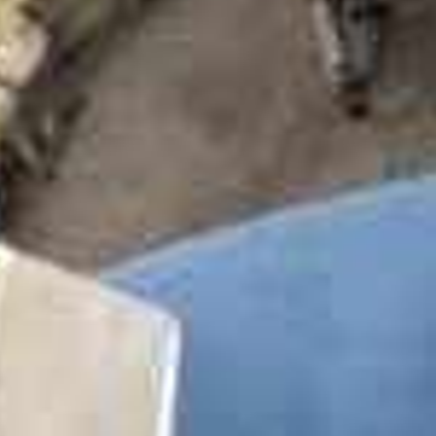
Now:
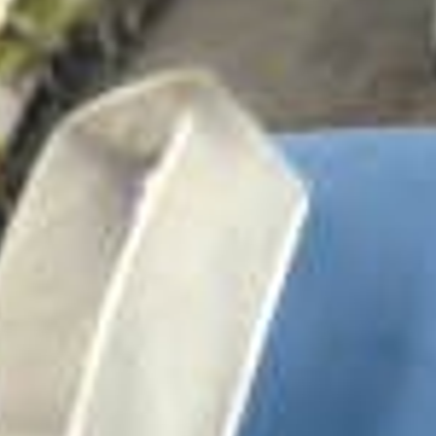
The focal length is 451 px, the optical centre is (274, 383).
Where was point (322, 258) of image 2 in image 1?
[204, 400]
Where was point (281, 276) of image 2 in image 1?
[168, 428]
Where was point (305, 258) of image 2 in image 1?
[187, 403]
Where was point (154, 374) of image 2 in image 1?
out of view
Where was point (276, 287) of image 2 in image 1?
out of view
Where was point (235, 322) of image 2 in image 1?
out of view
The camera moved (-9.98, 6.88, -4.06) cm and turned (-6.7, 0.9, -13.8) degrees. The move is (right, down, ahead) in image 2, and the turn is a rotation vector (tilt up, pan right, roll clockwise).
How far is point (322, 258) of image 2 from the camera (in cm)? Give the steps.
In image 1: (204, 400)
Lens distortion: small
With the camera's turn undone = (204, 400) rotated by (6.7, -0.9, 13.8) degrees = (201, 329)
Disparity in x = 201 - 322 = -121 px
Pixels from centre = 201 - 274 = -73 px
Depth = (focal length * move right - pixels from centre * move ahead) / disparity = (451 * (-9.98) - (-73) * (-4.06)) / (-121) = (-4500.98 - 296.38) / (-121) = -4797.36 / (-121) = 39.6 cm
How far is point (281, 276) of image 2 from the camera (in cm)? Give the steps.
In image 1: (168, 428)
Lens distortion: small
With the camera's turn undone = (168, 428) rotated by (6.7, -0.9, 13.8) degrees = (159, 348)
Disparity in x = 159 - 281 = -122 px
Pixels from centre = 159 - 274 = -115 px
Depth = (focal length * move right - pixels from centre * move ahead) / disparity = (451 * (-9.98) - (-115) * (-4.06)) / (-122) = (-4500.98 - 466.9) / (-122) = -4967.88 / (-122) = 40.7 cm
